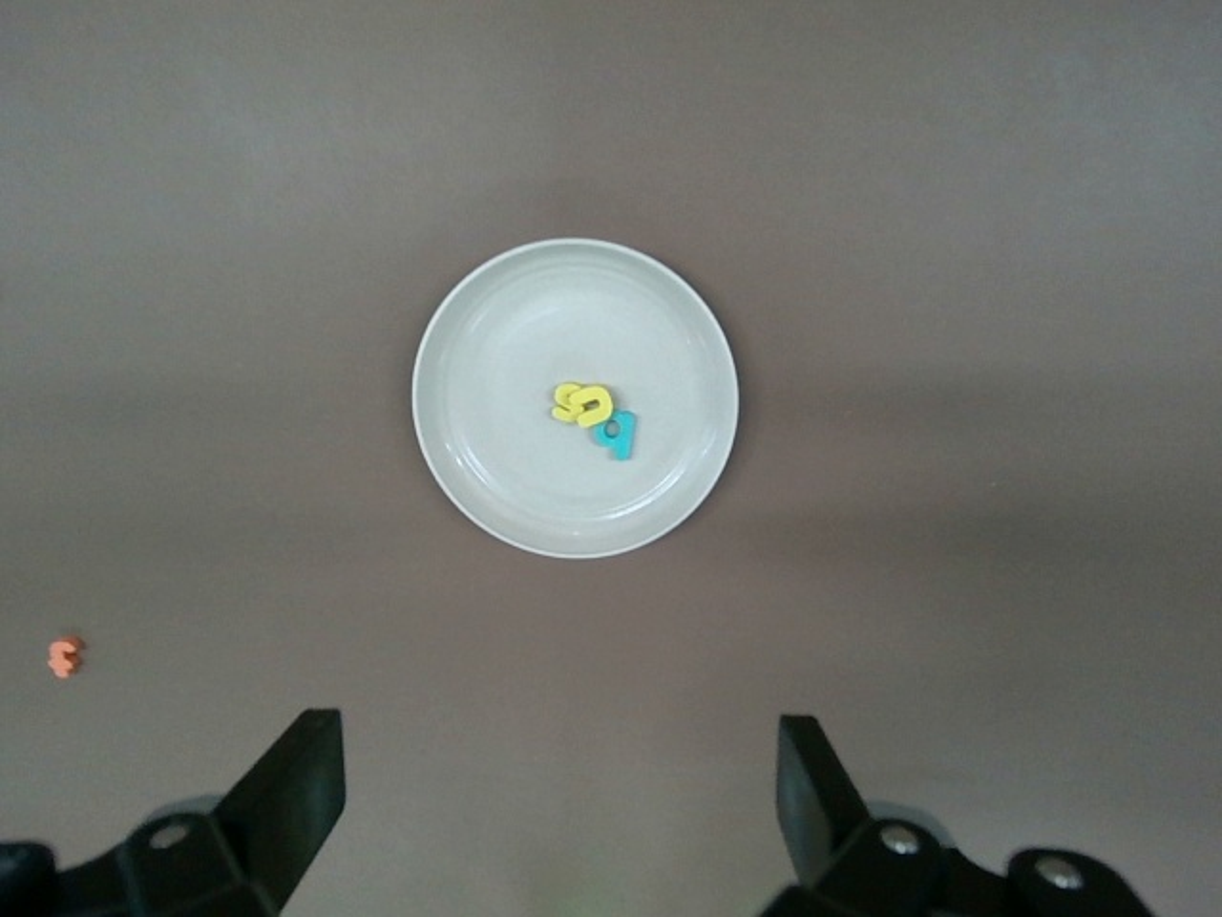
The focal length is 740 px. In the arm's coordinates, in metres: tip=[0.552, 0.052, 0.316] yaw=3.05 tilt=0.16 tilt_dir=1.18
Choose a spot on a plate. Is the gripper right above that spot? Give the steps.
Plate: pixel (554, 314)
Where the gripper would land: (616, 422)
Gap right in the picture ~ -0.037 m
Gap up in the picture ~ 0.067 m
Picture right, in the arm's axes = (cos(yaw), sin(yaw)) = (cos(3.05), sin(3.05)) = (-0.996, 0.091)
Picture up, in the arm's axes = (-sin(yaw), cos(yaw)) = (-0.091, -0.996)
Move = gap right * picture right + gap up * picture up = -0.037 * (-0.996, 0.091) + 0.067 * (-0.091, -0.996) = (0.031, -0.070) m
New position = tip + move = (0.552, 0.052) + (0.031, -0.070) = (0.583, -0.018) m
Distance to move = sqrt(0.031**2 + (-0.070)**2) = 0.077 m
Lined up (within 0.02 m)? 0.077 >= 0.02, so no
